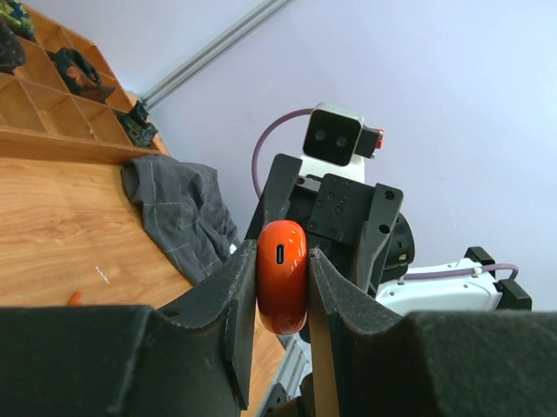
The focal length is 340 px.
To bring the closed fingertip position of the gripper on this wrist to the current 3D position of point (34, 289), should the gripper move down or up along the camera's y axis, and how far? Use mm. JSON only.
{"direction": "down", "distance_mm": 60}

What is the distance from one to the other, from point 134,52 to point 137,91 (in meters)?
0.142

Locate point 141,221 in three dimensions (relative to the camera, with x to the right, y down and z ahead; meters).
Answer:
(-0.236, 0.017, 0.562)

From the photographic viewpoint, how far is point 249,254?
12.7cm

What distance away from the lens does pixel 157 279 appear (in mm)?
515

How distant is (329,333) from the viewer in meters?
0.072

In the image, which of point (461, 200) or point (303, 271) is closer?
point (303, 271)

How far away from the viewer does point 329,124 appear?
0.882ft

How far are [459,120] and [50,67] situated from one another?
79.1 centimetres

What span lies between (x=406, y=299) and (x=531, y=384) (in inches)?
14.70

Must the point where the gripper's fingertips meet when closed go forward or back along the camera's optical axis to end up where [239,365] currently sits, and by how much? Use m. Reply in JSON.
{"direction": "back", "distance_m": 0.060}

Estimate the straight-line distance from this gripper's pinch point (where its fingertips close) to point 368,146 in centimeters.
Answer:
15.8

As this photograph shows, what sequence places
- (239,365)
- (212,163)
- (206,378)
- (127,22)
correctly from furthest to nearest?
(212,163) > (127,22) > (239,365) > (206,378)

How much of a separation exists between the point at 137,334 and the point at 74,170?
0.538m

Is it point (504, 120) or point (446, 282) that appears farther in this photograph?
point (504, 120)

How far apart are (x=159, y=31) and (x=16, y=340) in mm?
846

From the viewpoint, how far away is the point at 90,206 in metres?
0.475

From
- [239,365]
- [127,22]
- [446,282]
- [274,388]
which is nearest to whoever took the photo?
[239,365]

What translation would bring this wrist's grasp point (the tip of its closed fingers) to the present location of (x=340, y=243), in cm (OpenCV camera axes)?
(4.2, 0.5, 9.9)

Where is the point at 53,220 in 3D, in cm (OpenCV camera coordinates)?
(-27.7, 1.0, 40.5)

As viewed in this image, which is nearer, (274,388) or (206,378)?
(206,378)

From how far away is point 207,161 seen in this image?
896 millimetres

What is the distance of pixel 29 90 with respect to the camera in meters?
0.443

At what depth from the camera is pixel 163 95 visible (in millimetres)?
905

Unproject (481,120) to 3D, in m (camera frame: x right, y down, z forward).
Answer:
(0.446, -0.206, 0.759)

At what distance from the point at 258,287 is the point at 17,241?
347 millimetres

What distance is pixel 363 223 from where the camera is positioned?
0.227 meters
